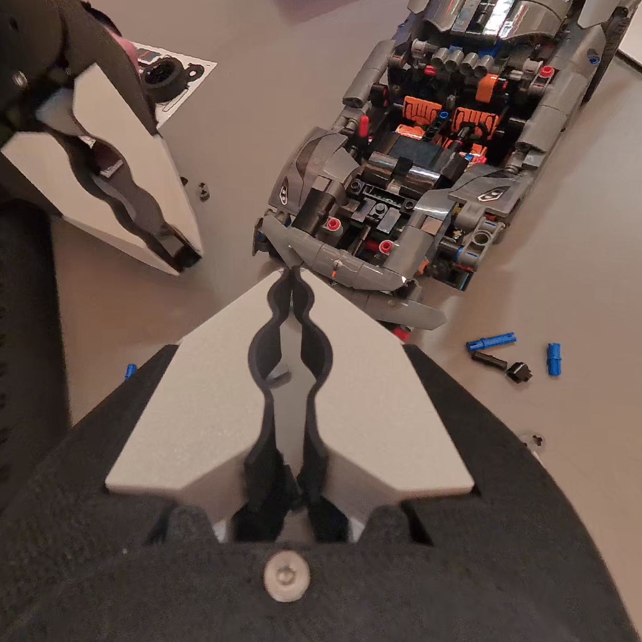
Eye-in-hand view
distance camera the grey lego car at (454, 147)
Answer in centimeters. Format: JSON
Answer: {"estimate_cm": 21.5}
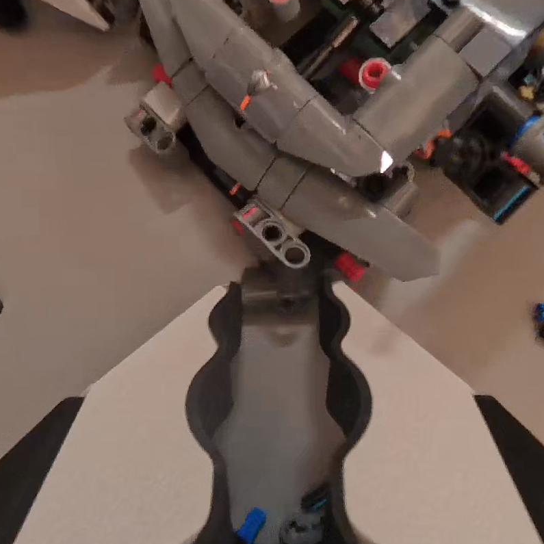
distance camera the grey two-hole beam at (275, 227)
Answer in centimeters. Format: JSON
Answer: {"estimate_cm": 13.8}
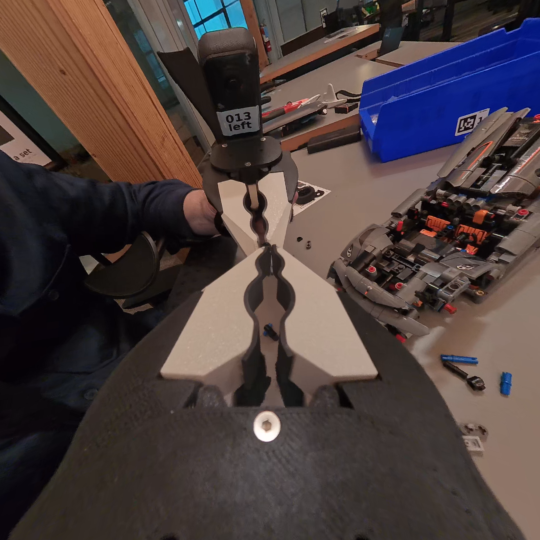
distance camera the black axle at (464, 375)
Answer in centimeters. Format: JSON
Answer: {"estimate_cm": 17.9}
